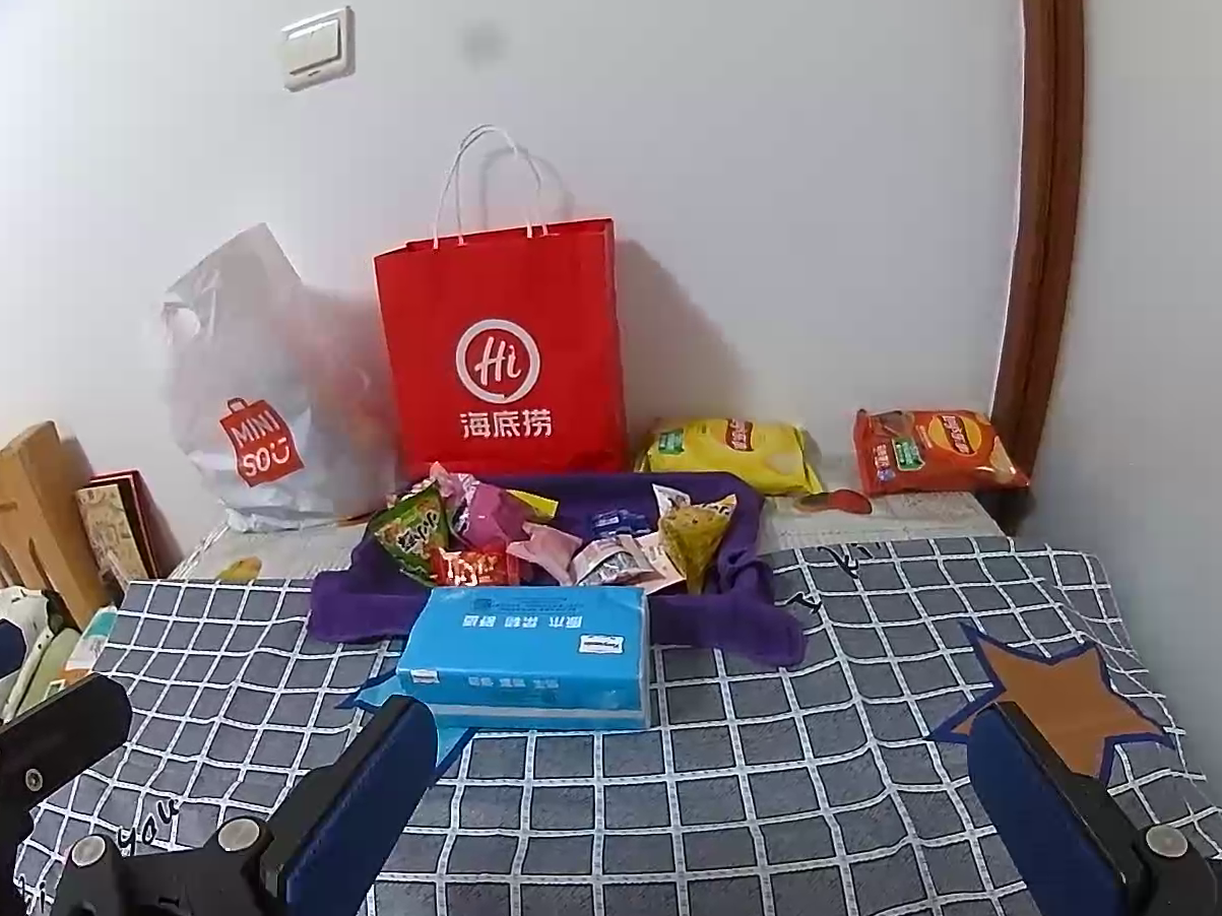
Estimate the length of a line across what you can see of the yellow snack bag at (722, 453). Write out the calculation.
Actual span ≈ 16.6 cm
Edge pixels: (646, 446), (807, 462)
Span in the image = √((807 - 646)² + (462 - 446)²) = 162 px
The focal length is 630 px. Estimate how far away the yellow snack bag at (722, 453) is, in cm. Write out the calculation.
Depth = focal length × actual span / span in the image = 630 × 16.6 / 162 = 64.6 cm
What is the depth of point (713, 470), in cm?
62.0
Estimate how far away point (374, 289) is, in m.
0.599
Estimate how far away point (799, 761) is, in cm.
35.8
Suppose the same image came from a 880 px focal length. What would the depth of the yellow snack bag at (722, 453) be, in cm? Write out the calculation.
Depth = focal length × actual span / span in the image = 880 × 16.6 / 162 = 90.2 cm
